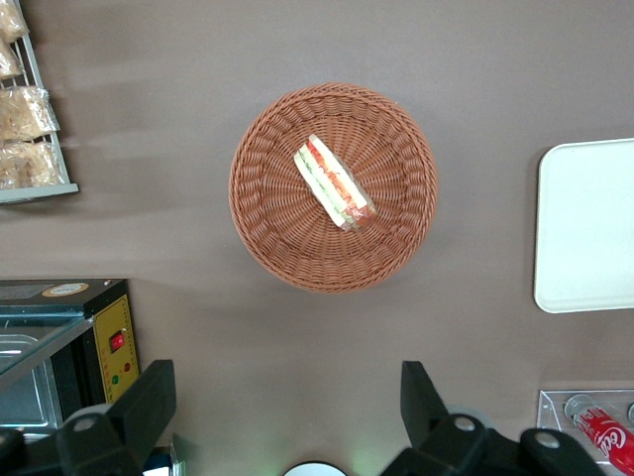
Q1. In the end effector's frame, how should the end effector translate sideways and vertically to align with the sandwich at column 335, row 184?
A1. You'd move 34 mm to the right and 71 mm up.

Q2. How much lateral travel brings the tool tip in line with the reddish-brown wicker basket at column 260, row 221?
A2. It comes to 76 mm to the left.

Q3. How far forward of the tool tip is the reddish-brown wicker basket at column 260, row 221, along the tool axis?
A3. About 431 mm along the axis.

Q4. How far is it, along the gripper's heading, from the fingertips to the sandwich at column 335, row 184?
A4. It's 344 mm.

